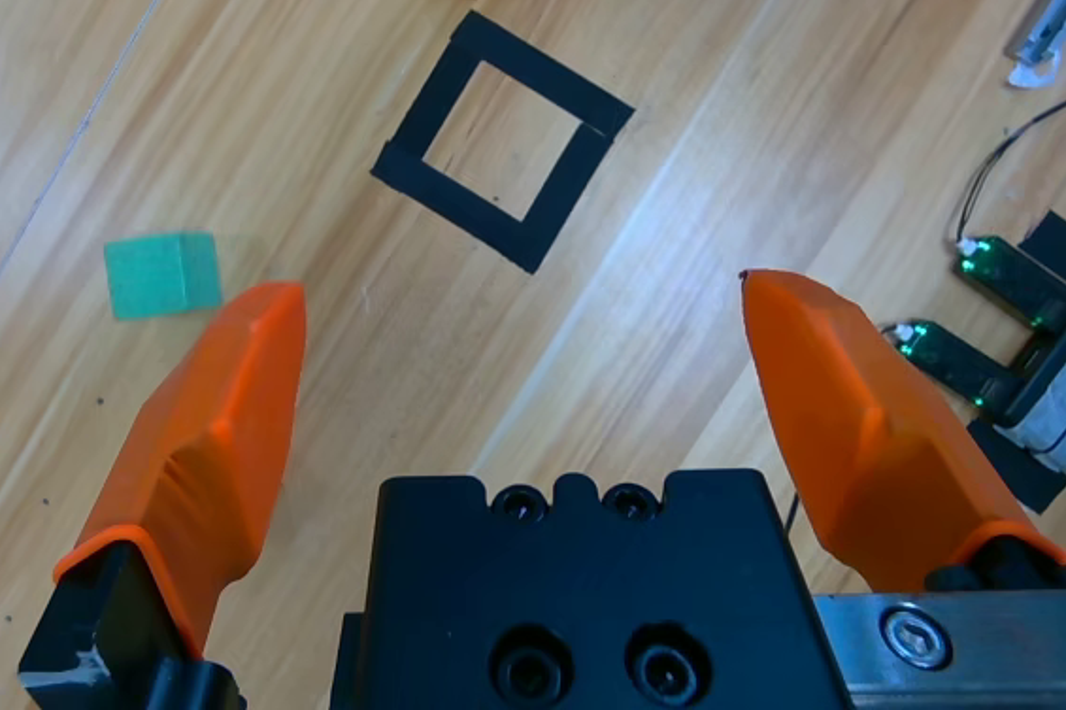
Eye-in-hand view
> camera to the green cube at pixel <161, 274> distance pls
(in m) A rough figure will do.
Looks like 0.37 m.
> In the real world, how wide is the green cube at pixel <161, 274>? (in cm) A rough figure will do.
Something like 5 cm.
